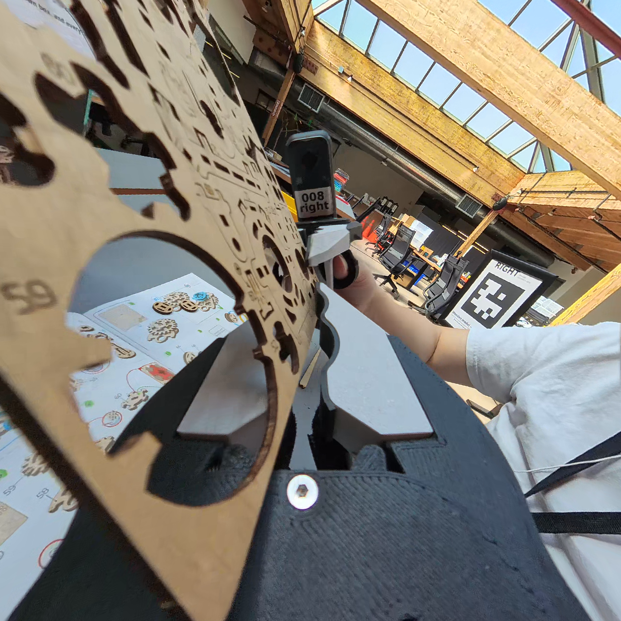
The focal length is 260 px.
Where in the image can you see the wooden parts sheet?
(141, 208)

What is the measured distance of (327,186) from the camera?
0.892 ft

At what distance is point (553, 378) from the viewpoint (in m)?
0.332

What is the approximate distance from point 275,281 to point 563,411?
392 millimetres

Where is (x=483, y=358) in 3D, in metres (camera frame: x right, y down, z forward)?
(0.262, 0.072, 0.395)

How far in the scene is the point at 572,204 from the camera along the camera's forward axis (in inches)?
185.40

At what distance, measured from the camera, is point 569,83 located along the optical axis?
10.438 feet

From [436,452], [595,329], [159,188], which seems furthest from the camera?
[159,188]

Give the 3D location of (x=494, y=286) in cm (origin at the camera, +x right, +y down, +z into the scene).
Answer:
(60.3, -8.0, 85.3)

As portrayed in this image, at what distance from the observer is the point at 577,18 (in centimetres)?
281.4

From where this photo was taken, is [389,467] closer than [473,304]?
Yes

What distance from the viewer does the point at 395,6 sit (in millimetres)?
3103

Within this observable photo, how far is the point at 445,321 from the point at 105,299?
1017 millimetres

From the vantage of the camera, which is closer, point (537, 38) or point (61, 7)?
point (61, 7)

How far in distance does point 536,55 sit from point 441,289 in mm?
3100

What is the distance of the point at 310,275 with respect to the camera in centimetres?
14.7

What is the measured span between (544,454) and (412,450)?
34.3 centimetres

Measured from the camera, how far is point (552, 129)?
3.353m
